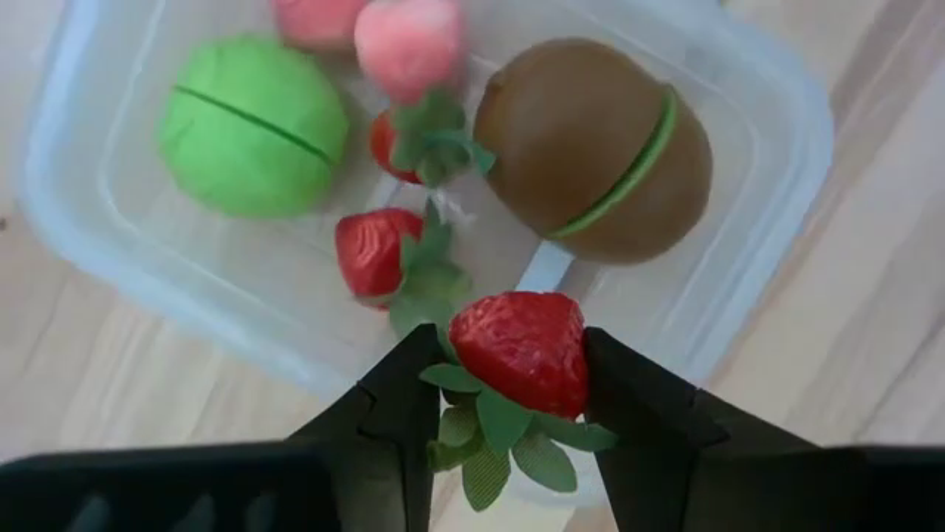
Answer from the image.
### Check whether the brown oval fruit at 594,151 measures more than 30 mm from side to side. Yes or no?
yes

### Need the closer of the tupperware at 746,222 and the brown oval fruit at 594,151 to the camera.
the brown oval fruit

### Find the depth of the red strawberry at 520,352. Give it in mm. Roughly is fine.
90 mm

